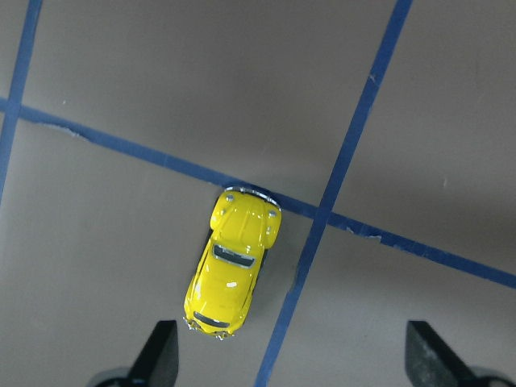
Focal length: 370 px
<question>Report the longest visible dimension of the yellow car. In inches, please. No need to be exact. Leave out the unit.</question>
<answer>4</answer>
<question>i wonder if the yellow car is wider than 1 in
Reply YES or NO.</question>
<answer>YES</answer>
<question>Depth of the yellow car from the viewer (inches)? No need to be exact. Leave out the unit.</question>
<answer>10</answer>
